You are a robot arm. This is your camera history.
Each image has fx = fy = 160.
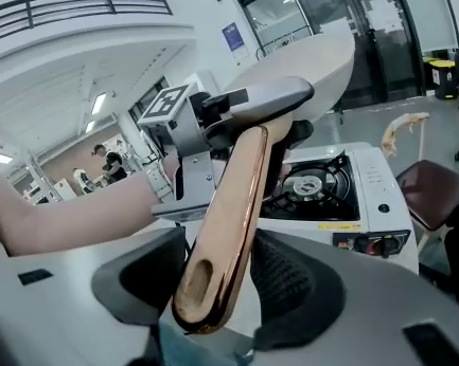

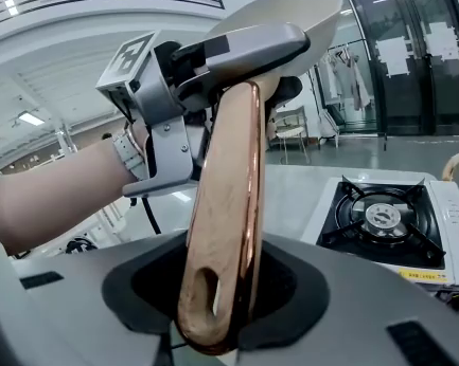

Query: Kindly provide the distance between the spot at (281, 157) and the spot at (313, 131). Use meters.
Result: 0.75
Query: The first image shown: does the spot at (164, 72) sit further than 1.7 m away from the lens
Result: yes
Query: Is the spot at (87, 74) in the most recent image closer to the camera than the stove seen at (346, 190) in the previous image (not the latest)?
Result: no
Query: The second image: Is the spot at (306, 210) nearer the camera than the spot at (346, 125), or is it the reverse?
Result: spot at (306, 210)
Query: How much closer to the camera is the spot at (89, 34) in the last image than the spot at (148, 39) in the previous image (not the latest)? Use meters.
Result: 0.78
